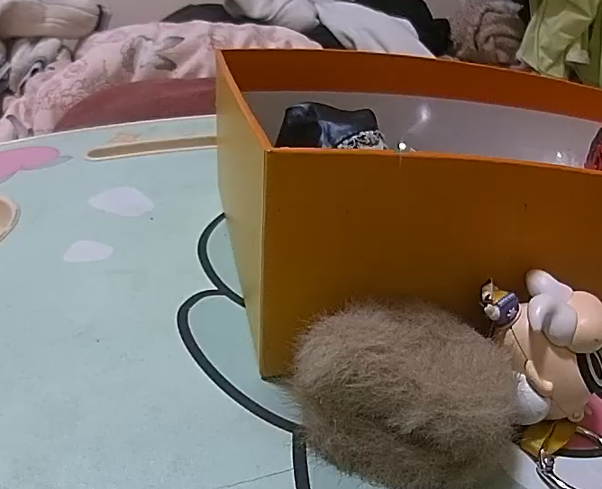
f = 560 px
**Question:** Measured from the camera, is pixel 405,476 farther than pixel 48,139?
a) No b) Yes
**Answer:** a)

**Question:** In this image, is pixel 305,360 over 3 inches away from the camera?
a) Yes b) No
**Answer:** a)

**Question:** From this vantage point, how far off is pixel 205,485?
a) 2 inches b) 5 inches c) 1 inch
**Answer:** b)

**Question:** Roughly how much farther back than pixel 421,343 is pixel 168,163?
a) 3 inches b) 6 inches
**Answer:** b)

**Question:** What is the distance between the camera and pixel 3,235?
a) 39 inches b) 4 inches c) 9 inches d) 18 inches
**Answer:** c)

